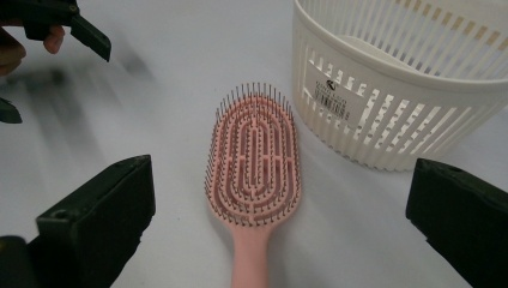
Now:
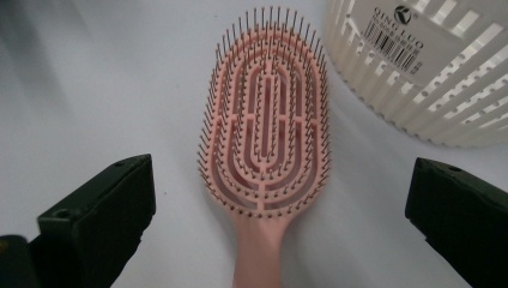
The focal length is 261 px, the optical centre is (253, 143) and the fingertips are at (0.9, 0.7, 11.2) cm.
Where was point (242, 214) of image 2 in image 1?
[237, 224]
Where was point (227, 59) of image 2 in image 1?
[224, 118]
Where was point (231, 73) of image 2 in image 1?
[227, 128]
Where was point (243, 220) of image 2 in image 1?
[238, 228]
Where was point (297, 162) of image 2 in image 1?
[277, 187]
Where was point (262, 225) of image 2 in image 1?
[252, 231]
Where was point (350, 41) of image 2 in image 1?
[308, 102]
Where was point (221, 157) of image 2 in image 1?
[221, 187]
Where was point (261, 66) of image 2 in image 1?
[249, 122]
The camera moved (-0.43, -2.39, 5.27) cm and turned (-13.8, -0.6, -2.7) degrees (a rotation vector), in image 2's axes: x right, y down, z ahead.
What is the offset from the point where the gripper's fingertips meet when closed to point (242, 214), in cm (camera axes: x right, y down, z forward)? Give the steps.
In image 1: (237, 224)
Lens distortion: small
Without the rotation = (237, 224) rotated by (13.8, 0.6, 2.7) degrees = (238, 158)
Parallax in y = 158 - 214 = -56 px
Pixels from centre = 158 - 143 = 15 px
Depth = (focal length · move down - pixels from centre · move ahead) / parallax = (261 · (-2.39) - 15 · 5.27) / (-56) = (-623.79 - 79.05) / (-56) = -702.84 / (-56) = 12.6 cm
Right of the camera = (x - centre x) · depth / focal length = (242 - 253) · 12.6 / 261 = -0.5 cm
Down from the camera = (y - centre y) · depth / focal length = (214 - 143) · 12.6 / 261 = 3.4 cm
Offset = (right, down, depth) - fingertips = (-0.5, 3.4, 12.6) - (0.9, 0.7, 11.2) = (-1.4, 2.7, 1.4) cm
Would the fingertips close on that exact spot? no
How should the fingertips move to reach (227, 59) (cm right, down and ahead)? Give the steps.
In image 1: (224, 118)
Lens distortion: small
Without the rotation = (224, 118) rotated by (13.8, 0.6, 2.7) degrees = (228, 50)
Parallax in y = 50 - 59 = -9 px, too small to triangulate
Depth by eye ≈ 16.8 cm
Right of the camera = (x - centre x) · depth / focal length = (227 - 253) · 16.8 / 261 = -1.7 cm
Down from the camera = (y - centre y) · depth / focal length = (59 - 143) · 16.8 / 261 = -5.4 cm
Offset = (right, down, depth) - fingertips = (-1.7, -5.4, 16.8) - (0.9, 0.7, 11.2) = (-2.6, -6.1, 5.6) cm
Would the fingertips close on that exact spot? no
